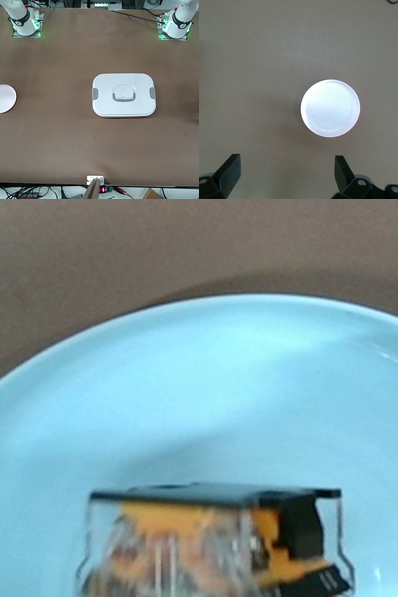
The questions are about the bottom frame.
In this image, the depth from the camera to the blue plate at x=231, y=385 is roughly 165mm.
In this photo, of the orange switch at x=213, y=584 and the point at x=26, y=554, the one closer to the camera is the orange switch at x=213, y=584.
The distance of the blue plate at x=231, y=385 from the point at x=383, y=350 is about 38mm.
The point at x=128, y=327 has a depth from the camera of 150mm.
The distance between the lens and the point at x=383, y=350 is 160mm.
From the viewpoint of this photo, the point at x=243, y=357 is 162mm away.
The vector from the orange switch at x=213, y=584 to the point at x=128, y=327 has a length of 68mm.
